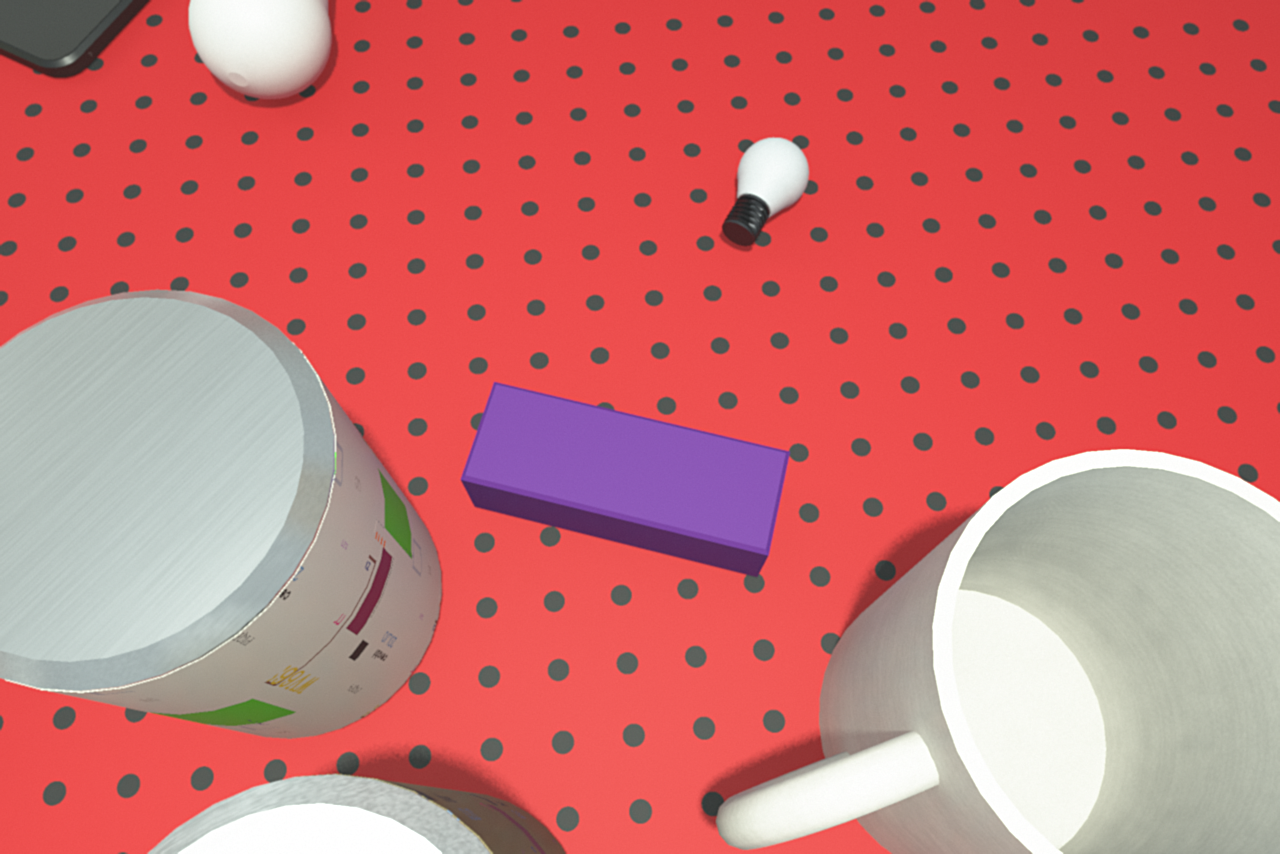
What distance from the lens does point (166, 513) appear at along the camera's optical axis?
0.521ft

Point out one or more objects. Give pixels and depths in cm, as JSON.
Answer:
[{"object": "block", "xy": [626, 478], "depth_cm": 25.0}, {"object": "can", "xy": [200, 524], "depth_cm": 15.8}]

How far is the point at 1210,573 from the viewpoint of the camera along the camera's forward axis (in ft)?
0.622

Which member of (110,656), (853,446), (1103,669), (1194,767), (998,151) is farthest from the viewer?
(998,151)

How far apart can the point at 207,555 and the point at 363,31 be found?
25.0cm

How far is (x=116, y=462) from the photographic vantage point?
6.39 inches

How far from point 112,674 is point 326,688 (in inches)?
2.44

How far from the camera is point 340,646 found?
196 mm

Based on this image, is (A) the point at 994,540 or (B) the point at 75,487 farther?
(A) the point at 994,540

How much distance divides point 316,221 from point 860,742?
0.758 ft

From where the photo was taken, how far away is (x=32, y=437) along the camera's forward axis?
164 millimetres

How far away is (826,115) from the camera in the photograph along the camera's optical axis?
0.329 m

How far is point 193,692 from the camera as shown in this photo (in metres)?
0.169

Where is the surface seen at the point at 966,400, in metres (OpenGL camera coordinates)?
(0.099, 0.008, -0.288)

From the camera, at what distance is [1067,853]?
9.06 inches

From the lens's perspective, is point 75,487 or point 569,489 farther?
point 569,489

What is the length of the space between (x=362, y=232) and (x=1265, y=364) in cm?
28.9

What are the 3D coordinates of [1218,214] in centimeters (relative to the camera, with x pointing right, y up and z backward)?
(19.2, 7.1, -31.5)
